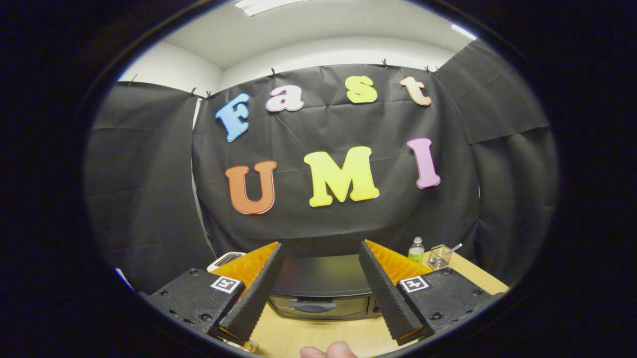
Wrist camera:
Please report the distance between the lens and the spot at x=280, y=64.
Approximately 88.2 centimeters.

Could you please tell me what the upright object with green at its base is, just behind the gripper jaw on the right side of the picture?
It is a small clear bottle with something green in its lower part.

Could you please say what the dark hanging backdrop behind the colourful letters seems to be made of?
Black fabric

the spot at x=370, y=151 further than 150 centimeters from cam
no

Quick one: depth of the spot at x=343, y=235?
I'd say 73.2 centimeters.

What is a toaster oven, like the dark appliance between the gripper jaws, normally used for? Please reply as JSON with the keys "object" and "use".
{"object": "toaster oven", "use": "toasting, baking or heating food"}

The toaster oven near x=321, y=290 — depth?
Looks like 29.7 centimeters.

